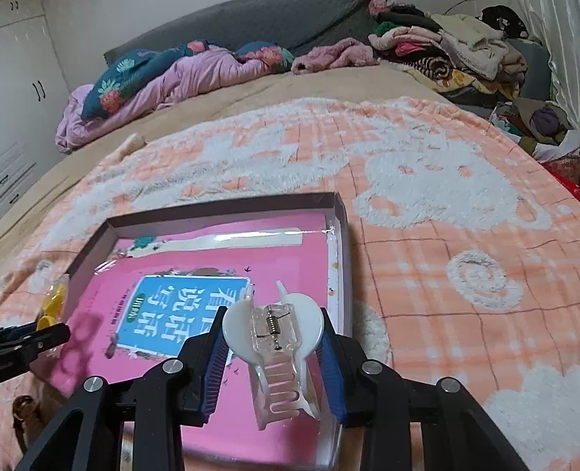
**Question:** How much greater is the camera distance to pixel <220, 107> than to pixel <317, 450>? No need to be exact. Write numbers in words.
**Answer:** twenty-eight inches

**Question:** i need the depth for pixel <166, 115>
No need to be exact. Write numbers in words.
**Answer:** forty-one inches

**Question:** Estimate the distance between the camera and pixel <131, 342>. No need to be exact. Write numbers in words.
**Answer:** eight inches

